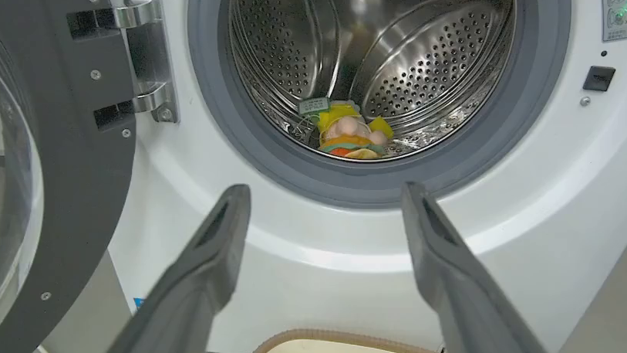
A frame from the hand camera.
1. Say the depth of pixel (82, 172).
approx. 12.6 in
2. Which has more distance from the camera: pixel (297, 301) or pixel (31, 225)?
pixel (297, 301)
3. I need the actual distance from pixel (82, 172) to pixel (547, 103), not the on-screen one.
approx. 16.6 in
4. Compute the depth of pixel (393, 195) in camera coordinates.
approx. 16.2 in
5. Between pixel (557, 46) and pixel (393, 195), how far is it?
approx. 8.2 in
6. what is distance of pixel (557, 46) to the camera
approx. 12.2 in
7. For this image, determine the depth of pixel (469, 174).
approx. 15.2 in
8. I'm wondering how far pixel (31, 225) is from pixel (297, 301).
approx. 12.4 in
